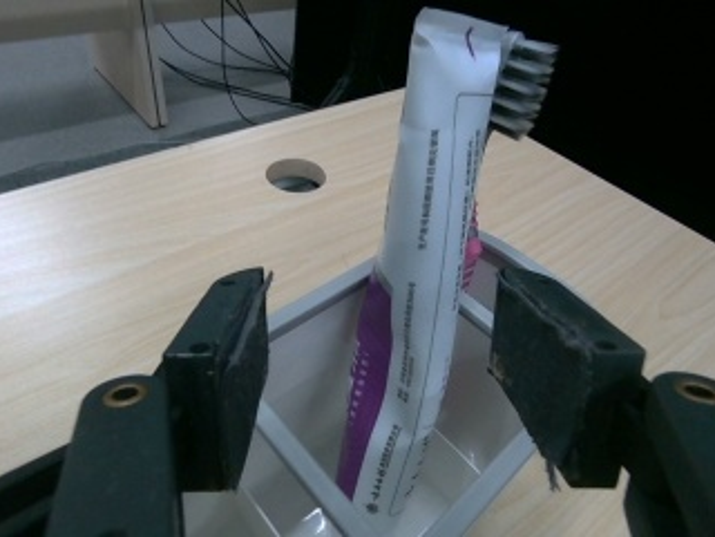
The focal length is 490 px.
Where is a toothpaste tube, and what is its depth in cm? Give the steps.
Location: (421, 271)
Edges: (376, 262), (466, 279)
Size in the image = √((466 − 376)² + (279 − 262)²) = 92 px
Physical size ≈ 2.8 cm
Distance from the camera = focal length × physical size ÷ size in the image = 490 × 2.8 ÷ 92 = 14.9 cm
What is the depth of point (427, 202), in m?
0.131
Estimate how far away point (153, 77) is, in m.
1.473
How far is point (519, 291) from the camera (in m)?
0.091
